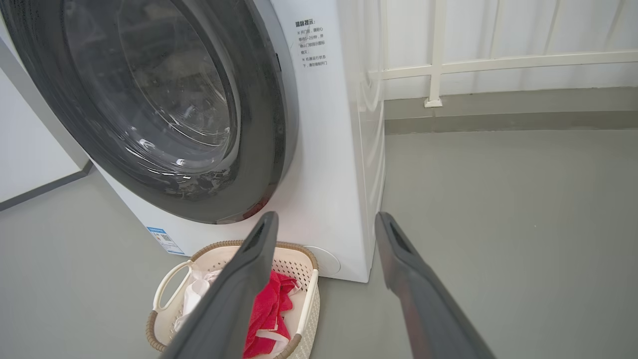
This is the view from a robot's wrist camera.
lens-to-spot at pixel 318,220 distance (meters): 0.435
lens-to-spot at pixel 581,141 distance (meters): 0.780
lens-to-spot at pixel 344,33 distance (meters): 0.264
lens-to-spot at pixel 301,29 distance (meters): 0.261
